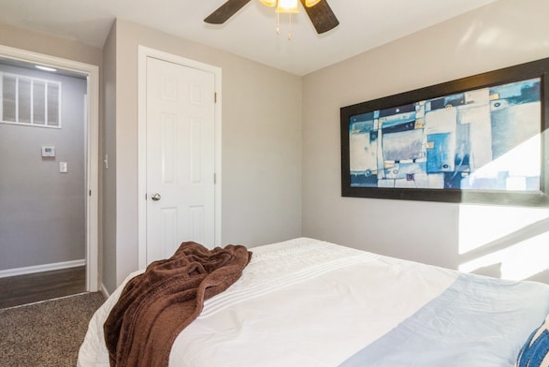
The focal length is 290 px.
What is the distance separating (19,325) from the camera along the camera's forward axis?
2.11 m

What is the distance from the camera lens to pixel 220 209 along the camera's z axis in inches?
115

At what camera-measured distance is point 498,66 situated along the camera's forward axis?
2.14m

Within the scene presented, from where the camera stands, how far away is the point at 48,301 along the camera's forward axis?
2519 millimetres

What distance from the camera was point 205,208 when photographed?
2830 mm

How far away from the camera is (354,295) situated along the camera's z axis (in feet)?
4.00

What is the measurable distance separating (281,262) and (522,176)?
1.76 meters

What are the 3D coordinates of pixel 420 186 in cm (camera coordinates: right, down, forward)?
(124, 3, 252)

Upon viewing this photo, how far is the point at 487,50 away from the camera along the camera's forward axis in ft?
7.22

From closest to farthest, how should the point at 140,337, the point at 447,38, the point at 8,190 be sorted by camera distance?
the point at 140,337 < the point at 447,38 < the point at 8,190

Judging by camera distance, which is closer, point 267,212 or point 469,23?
point 469,23

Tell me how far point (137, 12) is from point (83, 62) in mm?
867

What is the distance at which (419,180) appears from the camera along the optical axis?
253cm

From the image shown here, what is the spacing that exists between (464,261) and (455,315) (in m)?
1.50

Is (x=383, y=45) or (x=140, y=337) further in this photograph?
(x=383, y=45)

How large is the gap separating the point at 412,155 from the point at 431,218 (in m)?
0.55

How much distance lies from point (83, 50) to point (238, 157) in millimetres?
1756

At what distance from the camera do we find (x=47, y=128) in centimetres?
334

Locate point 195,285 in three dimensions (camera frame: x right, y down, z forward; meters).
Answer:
(-0.33, 0.42, 1.19)

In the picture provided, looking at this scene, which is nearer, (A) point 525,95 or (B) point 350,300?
(B) point 350,300

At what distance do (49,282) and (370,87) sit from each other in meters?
3.89

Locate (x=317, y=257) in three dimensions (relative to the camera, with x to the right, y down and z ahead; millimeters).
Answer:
(257, 448, 1755)

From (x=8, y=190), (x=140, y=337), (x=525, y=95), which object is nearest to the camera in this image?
(x=140, y=337)
